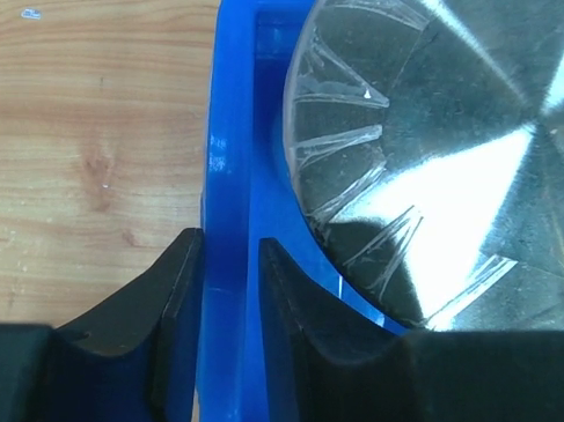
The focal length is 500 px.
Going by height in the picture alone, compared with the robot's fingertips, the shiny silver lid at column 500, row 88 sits higher.
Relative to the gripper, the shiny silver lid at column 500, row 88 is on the right.
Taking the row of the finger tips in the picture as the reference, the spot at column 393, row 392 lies below it.
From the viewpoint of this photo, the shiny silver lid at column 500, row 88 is 4in away.
